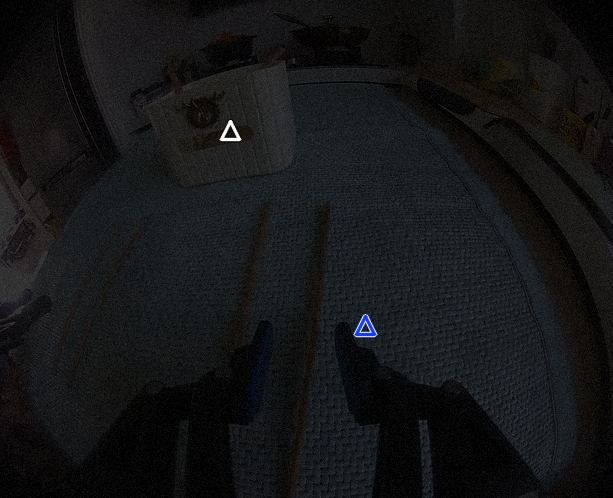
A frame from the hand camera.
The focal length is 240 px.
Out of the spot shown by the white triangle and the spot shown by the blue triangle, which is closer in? spot shown by the blue triangle
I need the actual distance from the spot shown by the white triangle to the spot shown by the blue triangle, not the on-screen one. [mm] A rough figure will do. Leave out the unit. 224
